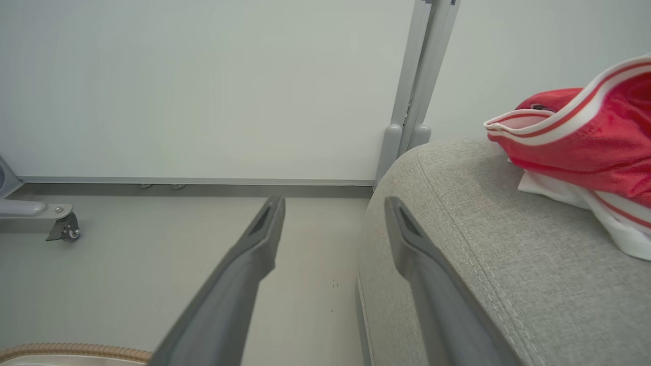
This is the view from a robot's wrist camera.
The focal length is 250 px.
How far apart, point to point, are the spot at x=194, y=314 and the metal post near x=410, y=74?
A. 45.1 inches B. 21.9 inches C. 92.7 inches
B. 21.9 inches
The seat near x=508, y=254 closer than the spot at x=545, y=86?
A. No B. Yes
B. Yes
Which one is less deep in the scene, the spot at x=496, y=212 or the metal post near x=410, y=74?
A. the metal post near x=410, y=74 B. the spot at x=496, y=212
B. the spot at x=496, y=212
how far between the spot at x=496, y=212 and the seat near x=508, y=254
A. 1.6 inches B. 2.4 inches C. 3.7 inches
A. 1.6 inches
